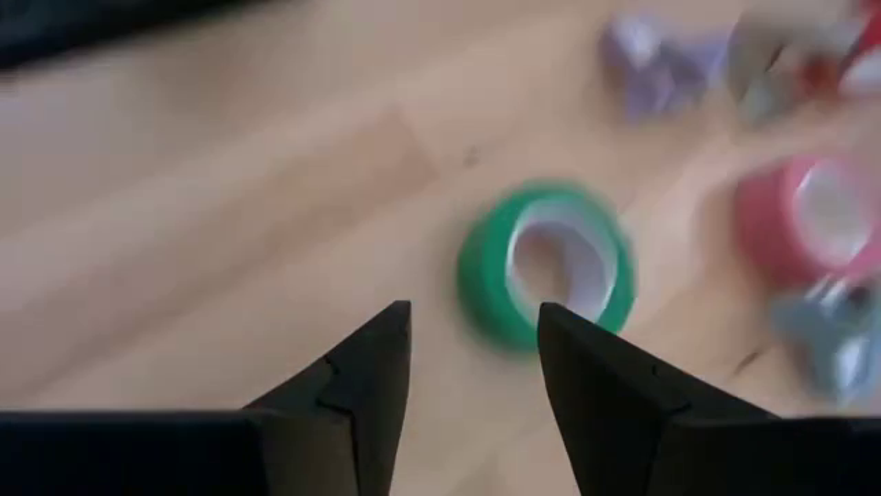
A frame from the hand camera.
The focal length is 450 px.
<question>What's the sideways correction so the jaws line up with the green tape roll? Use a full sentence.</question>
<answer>The side-to-side move that centers the gripper on the green tape roll is 29 mm to the right.</answer>
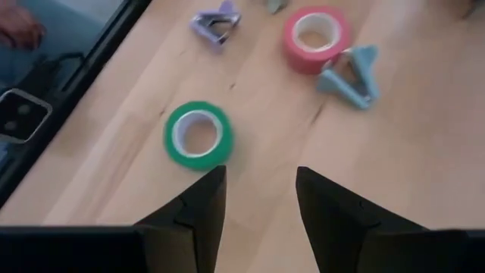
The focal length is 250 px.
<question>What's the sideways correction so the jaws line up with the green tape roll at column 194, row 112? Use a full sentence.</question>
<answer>The side-to-side move that centers the gripper on the green tape roll is 53 mm to the left.</answer>
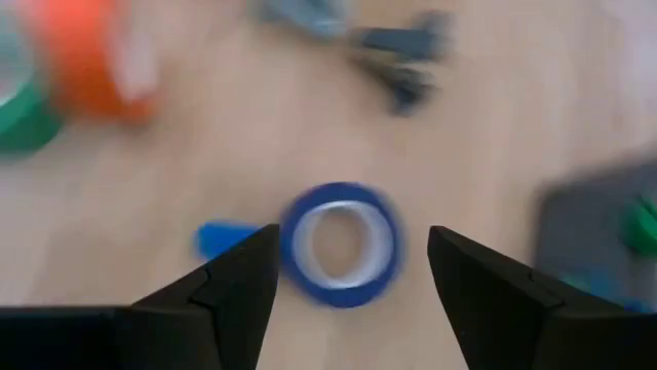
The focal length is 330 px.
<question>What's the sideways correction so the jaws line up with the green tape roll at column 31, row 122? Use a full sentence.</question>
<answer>The side-to-side move that centers the gripper on the green tape roll at column 31, row 122 is 141 mm to the left.</answer>
